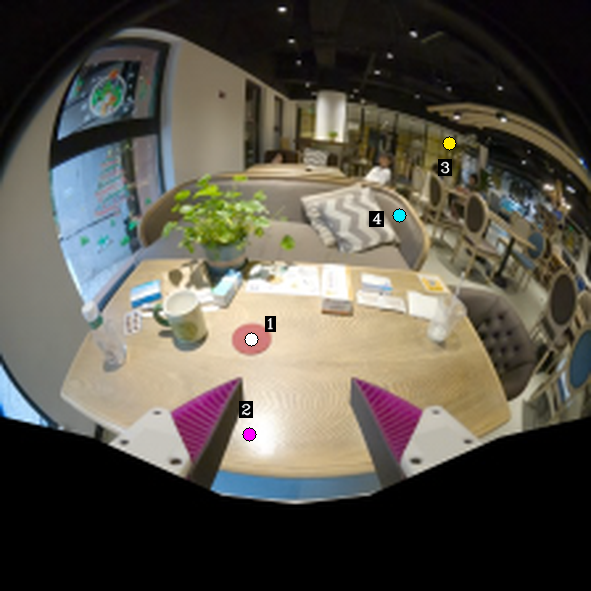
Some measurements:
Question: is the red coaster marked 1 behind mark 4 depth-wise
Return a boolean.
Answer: False

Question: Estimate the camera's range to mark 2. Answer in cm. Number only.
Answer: 33.6

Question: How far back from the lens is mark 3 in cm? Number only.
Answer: 417.6

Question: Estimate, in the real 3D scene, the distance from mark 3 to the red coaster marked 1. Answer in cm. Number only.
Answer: 715.3

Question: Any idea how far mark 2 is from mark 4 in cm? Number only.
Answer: 145.7

